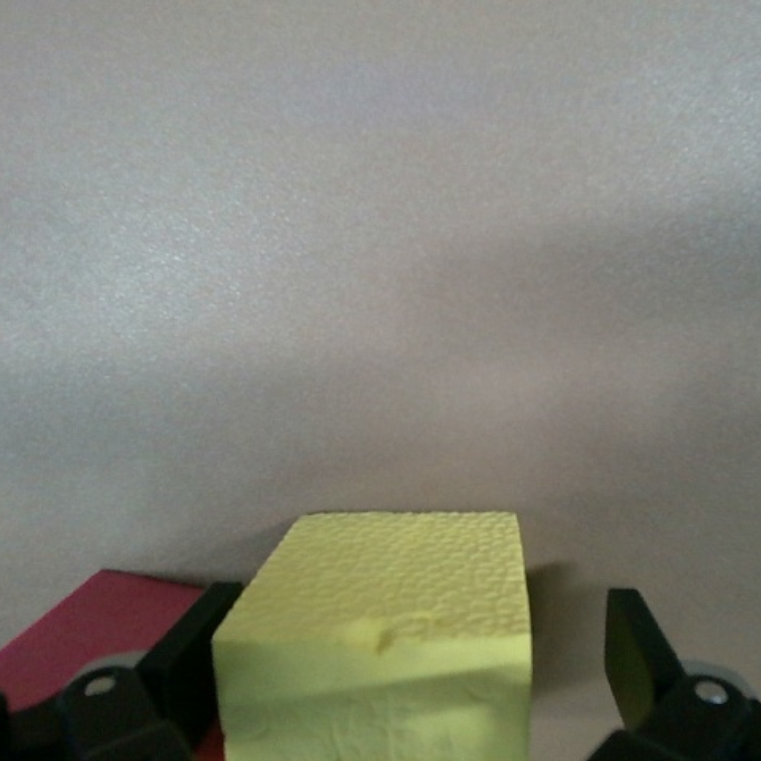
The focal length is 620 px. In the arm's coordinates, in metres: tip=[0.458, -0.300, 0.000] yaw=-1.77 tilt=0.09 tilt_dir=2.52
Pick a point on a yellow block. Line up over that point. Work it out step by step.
Yellow block: pixel (382, 636)
Where the gripper would land: (428, 604)
Offset right in the image: about -0.003 m
Offset up in the image: about 0.025 m, after correcting for the viewing angle (in raw pixels, the point is below the landing spot)
Image right, in the arm's axes = (cos(yaw), sin(yaw)) = (cos(-1.77), sin(-1.77)) = (-0.198, -0.980)
Image up, in the arm's axes = (-sin(yaw), cos(yaw)) = (0.980, -0.198)
Move = offset right * image right + offset up * image up = -0.003 * (-0.198, -0.980) + 0.025 * (0.980, -0.198) = (0.025, -0.002) m
Goal = tip + move = (0.458, -0.300) + (0.025, -0.002) = (0.483, -0.302) m
Distance to move = sqrt(0.025^2 + (-0.002)^2) = 0.025 m
Lined up before the move (within 0.02 m)? 0.025 >= 0.02, so no
